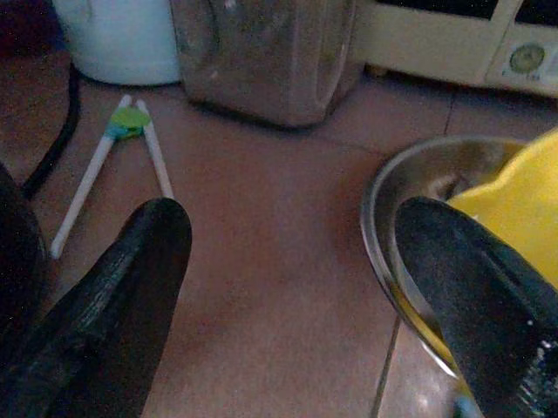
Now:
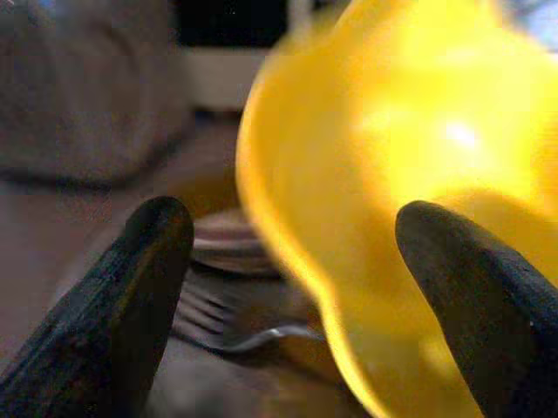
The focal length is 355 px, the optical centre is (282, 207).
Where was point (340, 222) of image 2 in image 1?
out of view
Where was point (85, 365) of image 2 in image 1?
on the gripper
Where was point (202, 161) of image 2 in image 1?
[361, 120]
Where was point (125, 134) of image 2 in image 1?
[317, 85]
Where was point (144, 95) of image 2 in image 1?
[341, 49]
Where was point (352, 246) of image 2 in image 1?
out of view
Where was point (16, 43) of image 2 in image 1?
out of view
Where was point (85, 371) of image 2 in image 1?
on the gripper
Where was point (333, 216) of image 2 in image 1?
out of view
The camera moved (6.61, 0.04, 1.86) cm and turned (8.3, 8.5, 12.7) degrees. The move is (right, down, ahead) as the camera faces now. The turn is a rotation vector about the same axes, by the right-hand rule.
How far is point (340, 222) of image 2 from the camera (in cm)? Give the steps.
Match in image 1: out of view, so can't triangulate
Depth ≈ 12.3 cm
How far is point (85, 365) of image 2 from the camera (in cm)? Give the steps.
Match in image 1: it moves with the camera, so can't triangulate
Depth ≈ 5.3 cm
